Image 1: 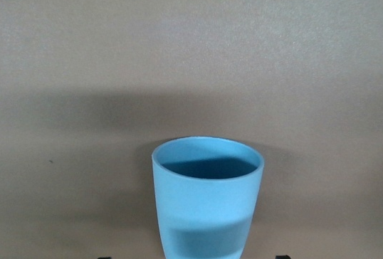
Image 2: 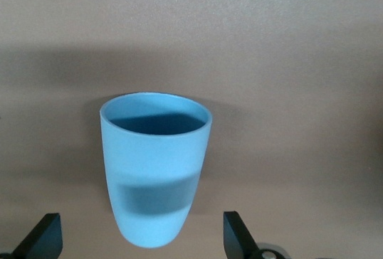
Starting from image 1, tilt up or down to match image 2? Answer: down
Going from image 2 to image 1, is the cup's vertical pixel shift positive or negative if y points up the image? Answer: negative
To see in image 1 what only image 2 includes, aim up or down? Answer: down
